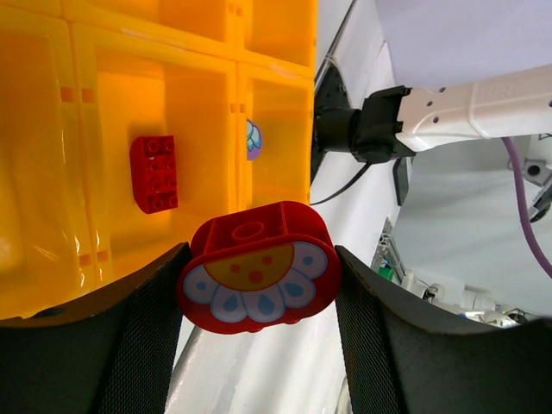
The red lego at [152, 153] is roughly 3 centimetres across.
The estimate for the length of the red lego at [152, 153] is 6 centimetres.
